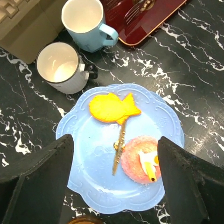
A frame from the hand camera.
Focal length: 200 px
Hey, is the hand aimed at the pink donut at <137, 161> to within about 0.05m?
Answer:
no
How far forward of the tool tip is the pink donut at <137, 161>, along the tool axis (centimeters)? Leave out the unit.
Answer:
2.0
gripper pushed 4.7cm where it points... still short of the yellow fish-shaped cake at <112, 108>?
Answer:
yes
